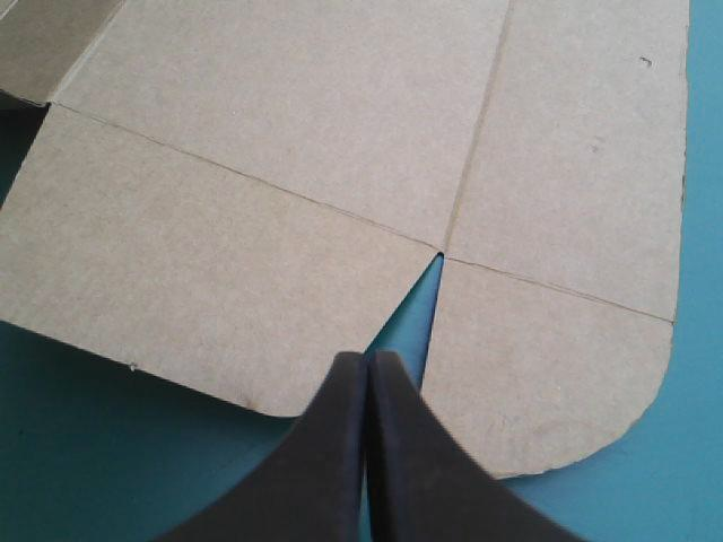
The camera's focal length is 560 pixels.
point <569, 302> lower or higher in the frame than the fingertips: higher
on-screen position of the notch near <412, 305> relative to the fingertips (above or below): above
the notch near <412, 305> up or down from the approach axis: down
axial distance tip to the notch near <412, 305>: 10.8 cm
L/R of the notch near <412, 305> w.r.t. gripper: right
